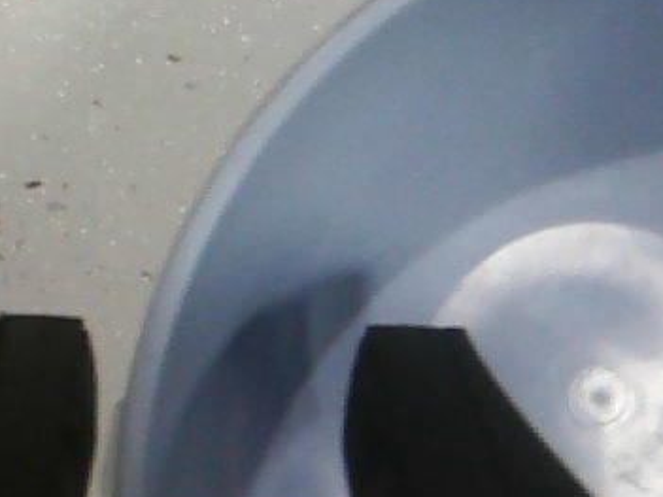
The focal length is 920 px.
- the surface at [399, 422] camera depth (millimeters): 97
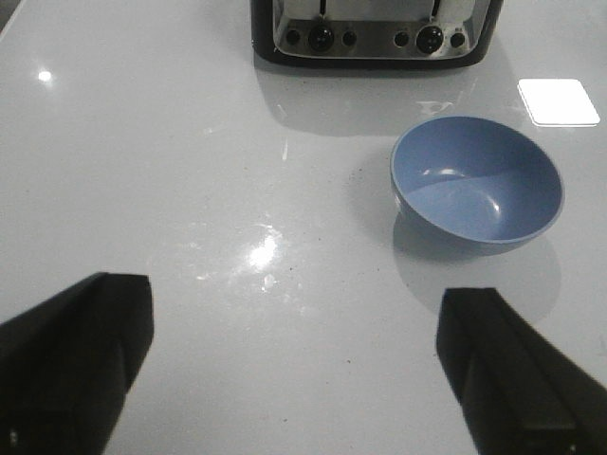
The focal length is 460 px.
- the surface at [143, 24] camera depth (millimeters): 588
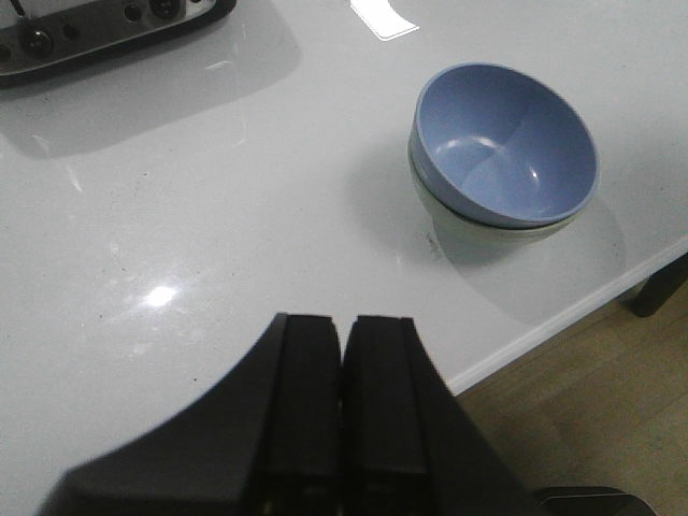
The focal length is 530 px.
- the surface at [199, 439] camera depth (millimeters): 71
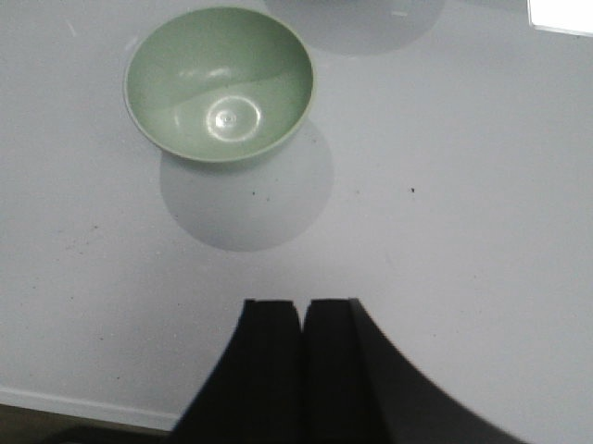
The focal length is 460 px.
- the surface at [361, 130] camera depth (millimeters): 382
